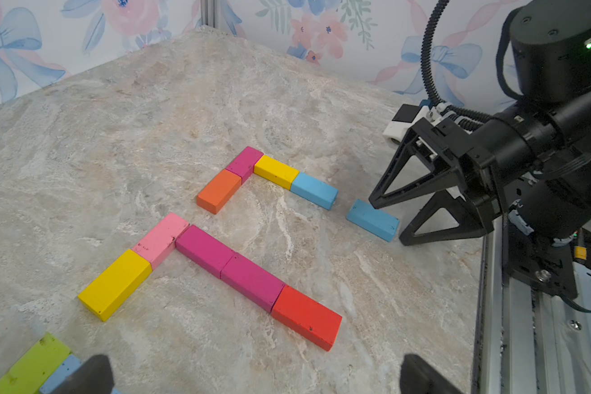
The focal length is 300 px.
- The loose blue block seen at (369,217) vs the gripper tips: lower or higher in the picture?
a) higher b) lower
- a
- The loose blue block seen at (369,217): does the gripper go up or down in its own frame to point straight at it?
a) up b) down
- b
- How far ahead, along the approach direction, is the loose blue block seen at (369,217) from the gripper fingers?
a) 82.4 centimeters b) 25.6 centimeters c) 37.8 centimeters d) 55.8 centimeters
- b
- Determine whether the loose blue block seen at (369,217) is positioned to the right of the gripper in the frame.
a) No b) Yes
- b
